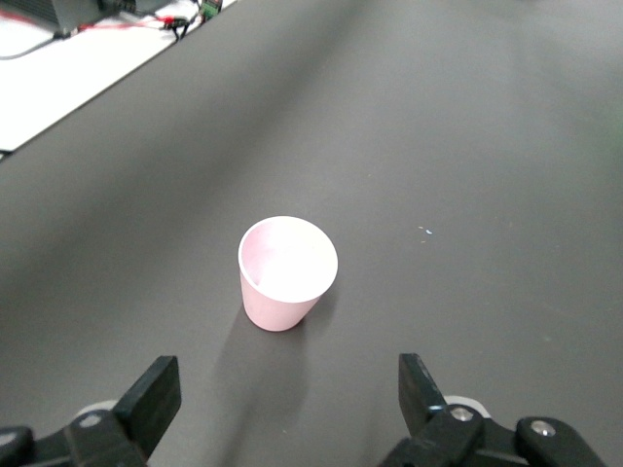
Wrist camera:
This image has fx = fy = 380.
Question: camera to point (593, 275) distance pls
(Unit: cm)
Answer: 46.7 cm

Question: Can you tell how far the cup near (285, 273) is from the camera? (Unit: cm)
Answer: 34.6 cm

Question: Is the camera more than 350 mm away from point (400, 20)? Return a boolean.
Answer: true

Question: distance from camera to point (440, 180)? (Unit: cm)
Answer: 51.2 cm

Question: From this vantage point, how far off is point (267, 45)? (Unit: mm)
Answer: 618 mm

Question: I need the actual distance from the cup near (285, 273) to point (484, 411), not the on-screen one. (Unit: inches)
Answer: 8.5 in

